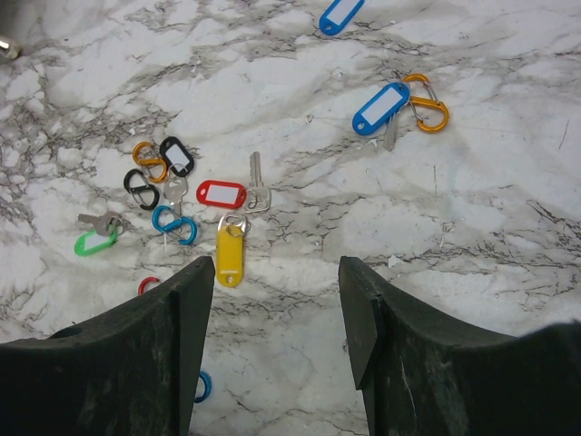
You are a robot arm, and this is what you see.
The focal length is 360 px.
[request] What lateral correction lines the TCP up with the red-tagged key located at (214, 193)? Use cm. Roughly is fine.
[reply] left 6
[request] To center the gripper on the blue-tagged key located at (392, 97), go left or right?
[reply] right
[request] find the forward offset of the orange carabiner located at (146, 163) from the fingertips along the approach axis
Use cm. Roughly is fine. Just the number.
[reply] 17
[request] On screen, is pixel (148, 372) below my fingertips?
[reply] yes
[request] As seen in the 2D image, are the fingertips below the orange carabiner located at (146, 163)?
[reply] yes
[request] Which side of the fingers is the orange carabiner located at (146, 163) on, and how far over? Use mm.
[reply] left 127
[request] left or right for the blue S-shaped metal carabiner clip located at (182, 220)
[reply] left
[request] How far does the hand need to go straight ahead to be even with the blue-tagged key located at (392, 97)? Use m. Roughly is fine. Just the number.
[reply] 0.16
